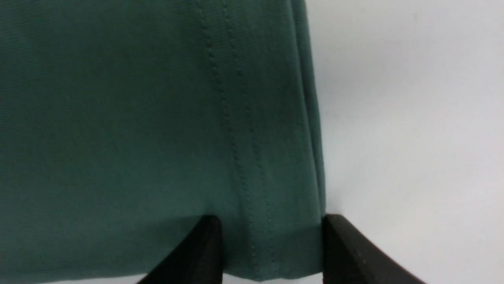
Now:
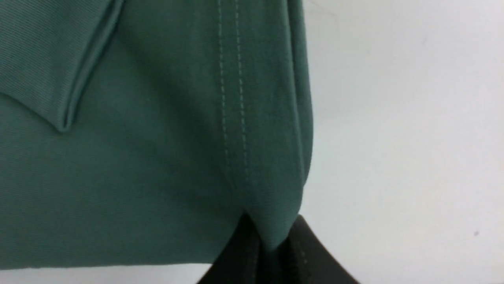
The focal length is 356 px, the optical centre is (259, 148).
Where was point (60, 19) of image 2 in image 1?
out of view
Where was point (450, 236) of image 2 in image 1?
out of view
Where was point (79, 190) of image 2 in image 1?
out of view
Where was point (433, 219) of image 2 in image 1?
[489, 257]
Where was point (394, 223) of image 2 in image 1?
[435, 262]
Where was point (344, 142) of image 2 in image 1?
[376, 165]
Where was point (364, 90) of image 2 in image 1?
[419, 89]
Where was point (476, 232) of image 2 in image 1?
out of view
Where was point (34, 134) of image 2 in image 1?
out of view
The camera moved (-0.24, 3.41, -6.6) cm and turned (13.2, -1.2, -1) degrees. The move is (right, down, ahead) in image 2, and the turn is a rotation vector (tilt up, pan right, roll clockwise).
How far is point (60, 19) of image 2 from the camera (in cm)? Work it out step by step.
In image 1: out of view, so can't triangulate
Depth by eye ≈ 15.8 cm
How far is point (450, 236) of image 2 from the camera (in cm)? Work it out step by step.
In image 1: out of view, so can't triangulate
Depth by eye ≈ 18.4 cm
